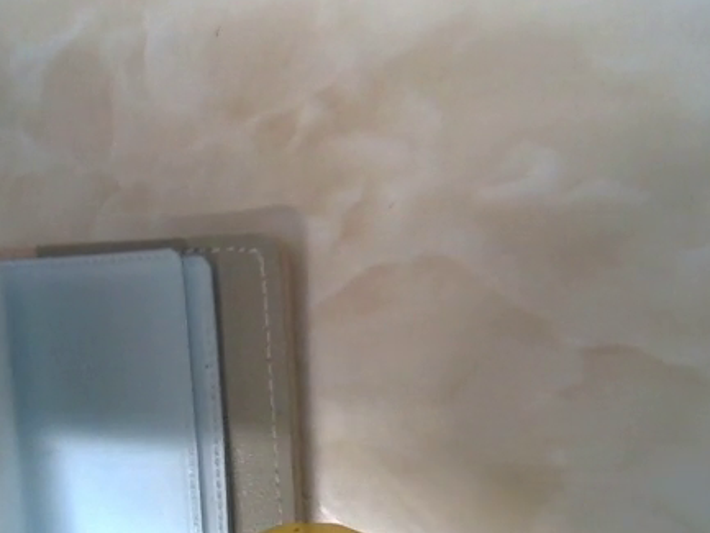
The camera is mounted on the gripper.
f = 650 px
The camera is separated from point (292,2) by 12.0 cm.
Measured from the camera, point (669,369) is 9.9 cm away.
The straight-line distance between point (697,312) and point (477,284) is 3.2 cm.
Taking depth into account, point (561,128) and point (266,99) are 5.3 cm apart.
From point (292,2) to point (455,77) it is 3.4 cm.
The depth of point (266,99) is 12.2 cm.
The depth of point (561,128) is 10.5 cm.
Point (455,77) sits 11.1 cm from the camera.
